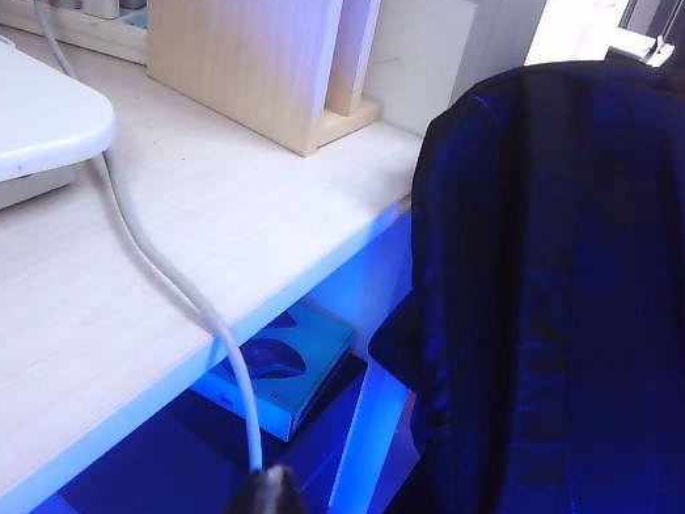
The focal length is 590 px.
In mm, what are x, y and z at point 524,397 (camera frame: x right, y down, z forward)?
(123, 95, 408)

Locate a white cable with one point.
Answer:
(151,257)

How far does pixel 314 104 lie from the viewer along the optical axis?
48.3 cm

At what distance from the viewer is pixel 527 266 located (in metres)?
0.407

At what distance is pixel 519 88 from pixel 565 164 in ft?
0.200

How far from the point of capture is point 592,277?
430mm

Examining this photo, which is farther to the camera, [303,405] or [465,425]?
[303,405]

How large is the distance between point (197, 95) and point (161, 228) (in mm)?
217

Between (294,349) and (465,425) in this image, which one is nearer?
(465,425)

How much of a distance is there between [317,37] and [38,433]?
0.333 m

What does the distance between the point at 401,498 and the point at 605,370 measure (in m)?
0.237

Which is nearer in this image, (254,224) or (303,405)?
(254,224)

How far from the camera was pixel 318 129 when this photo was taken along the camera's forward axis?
51.1 cm

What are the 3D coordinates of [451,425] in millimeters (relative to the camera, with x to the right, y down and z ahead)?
(75, 117, 417)

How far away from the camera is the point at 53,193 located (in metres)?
0.386

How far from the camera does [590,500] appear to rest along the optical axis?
43.5 centimetres

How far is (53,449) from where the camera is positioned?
0.256 meters

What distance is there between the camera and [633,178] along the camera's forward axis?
0.433 meters
